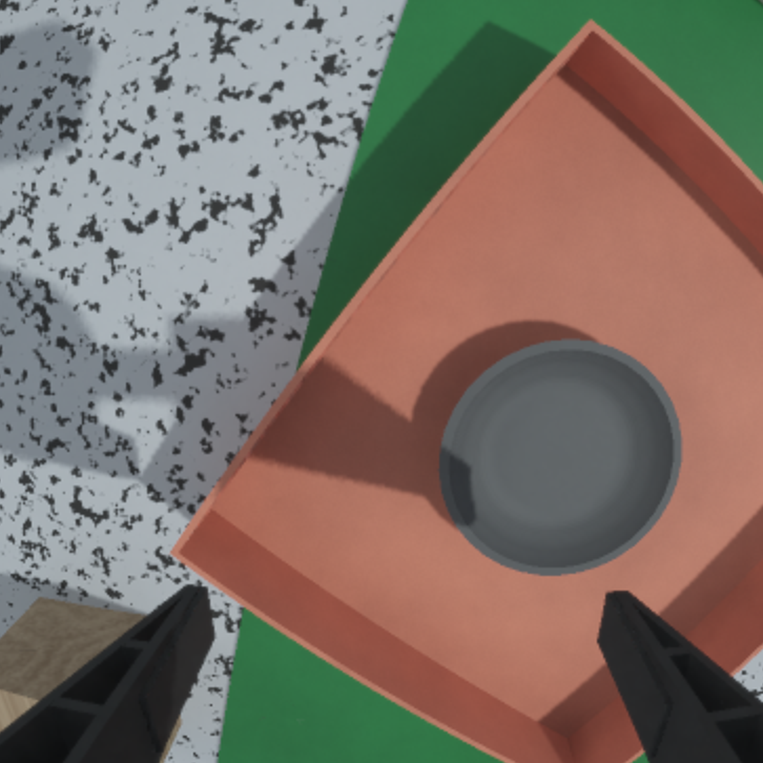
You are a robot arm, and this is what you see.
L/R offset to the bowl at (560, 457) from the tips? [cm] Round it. That's 5 centimetres right.
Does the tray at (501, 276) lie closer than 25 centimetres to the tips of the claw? Yep
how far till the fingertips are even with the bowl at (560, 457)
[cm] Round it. 6 centimetres forward.
